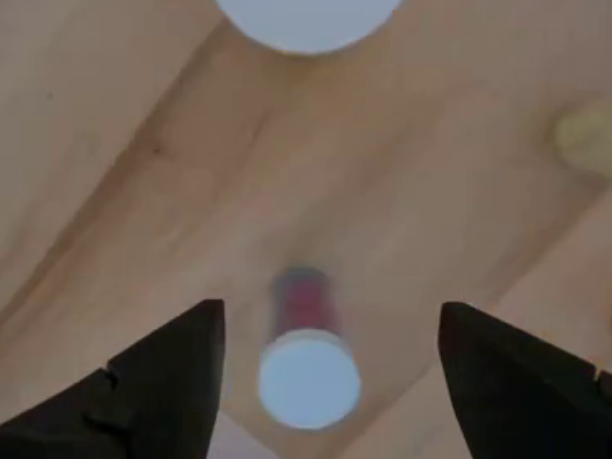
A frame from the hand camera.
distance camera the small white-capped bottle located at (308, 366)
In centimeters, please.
About 13.6 centimeters.

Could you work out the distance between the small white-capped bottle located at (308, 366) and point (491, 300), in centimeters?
About 9.2 centimeters.

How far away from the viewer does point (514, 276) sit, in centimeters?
About 19.7 centimeters.

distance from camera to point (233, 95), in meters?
About 0.175 meters.

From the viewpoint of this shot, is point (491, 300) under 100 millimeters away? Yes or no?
No.

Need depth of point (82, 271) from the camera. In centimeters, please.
About 18.8 centimeters.

